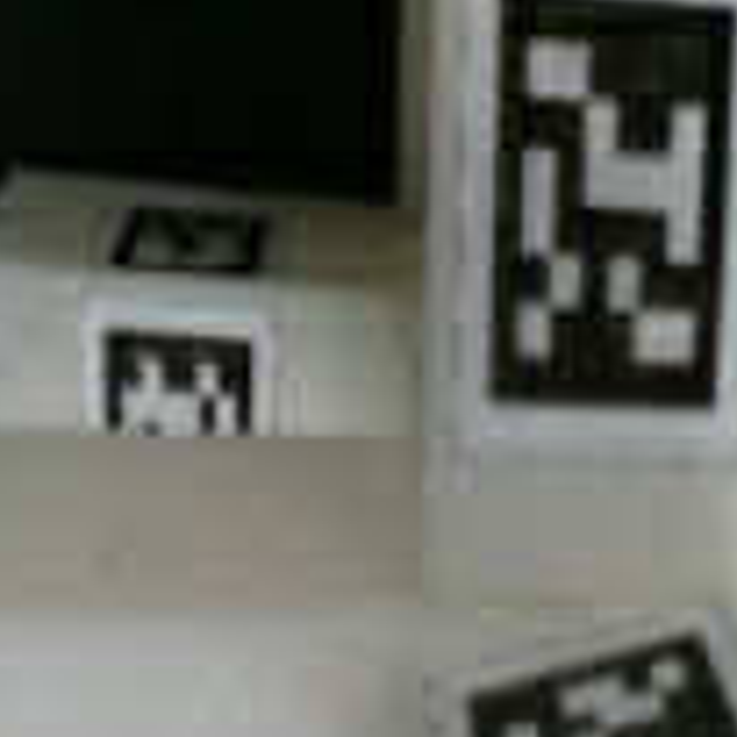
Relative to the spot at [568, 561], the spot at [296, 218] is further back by 8.7 cm.
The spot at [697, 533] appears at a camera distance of 9.6 cm.
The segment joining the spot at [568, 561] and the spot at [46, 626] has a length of 4.2 cm.
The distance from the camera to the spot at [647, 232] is 9.2 cm.
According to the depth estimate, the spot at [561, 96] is 9.1 cm from the camera.
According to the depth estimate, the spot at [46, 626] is 9.6 cm from the camera.
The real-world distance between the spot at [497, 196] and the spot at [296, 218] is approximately 9.4 cm.
